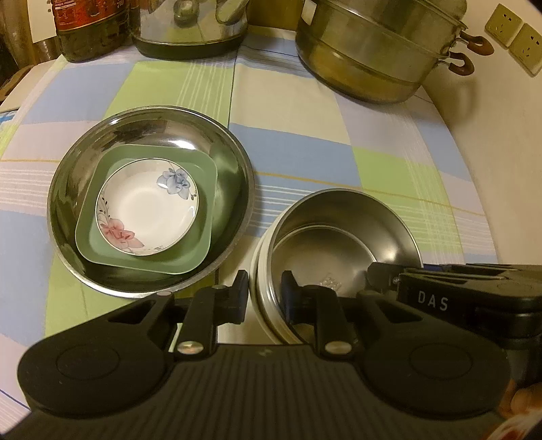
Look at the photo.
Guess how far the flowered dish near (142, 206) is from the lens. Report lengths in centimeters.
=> 23.4 cm
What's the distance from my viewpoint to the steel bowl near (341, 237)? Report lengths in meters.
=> 0.192 m
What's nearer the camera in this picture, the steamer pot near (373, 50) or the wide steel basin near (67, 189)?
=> the wide steel basin
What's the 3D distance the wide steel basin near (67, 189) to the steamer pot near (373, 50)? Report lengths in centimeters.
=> 42.9 cm
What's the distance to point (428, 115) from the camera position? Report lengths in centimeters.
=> 43.0 cm
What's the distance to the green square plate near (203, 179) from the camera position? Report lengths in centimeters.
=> 25.9 cm
